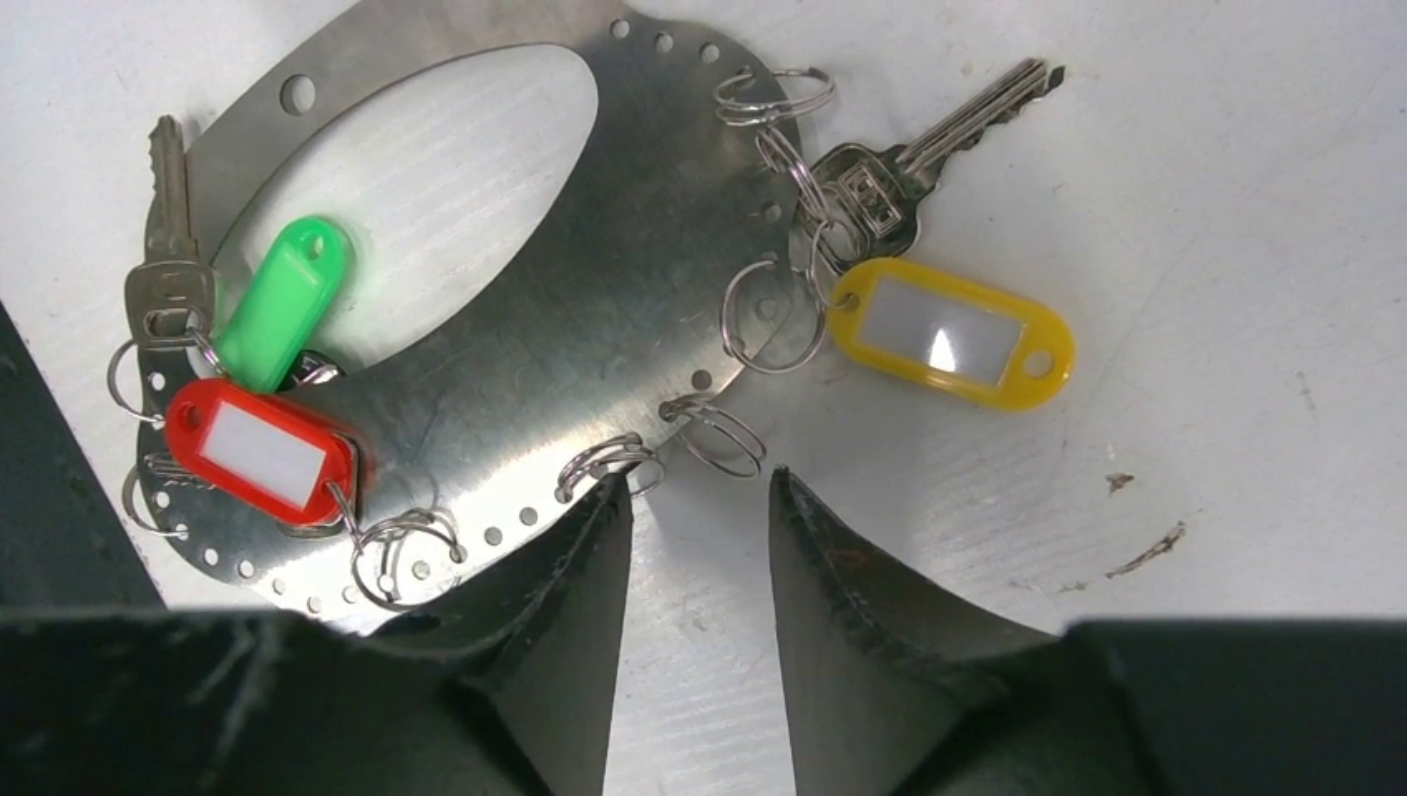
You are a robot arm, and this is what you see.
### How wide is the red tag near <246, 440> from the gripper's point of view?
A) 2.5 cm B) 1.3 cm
A)

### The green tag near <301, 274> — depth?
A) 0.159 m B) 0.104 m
A)

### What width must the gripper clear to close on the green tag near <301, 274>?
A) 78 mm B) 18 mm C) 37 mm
B)

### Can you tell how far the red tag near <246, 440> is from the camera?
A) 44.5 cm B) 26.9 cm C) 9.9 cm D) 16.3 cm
D)

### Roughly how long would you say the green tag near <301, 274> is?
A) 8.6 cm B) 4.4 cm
B)

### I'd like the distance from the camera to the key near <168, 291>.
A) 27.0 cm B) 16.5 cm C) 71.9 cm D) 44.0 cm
B)

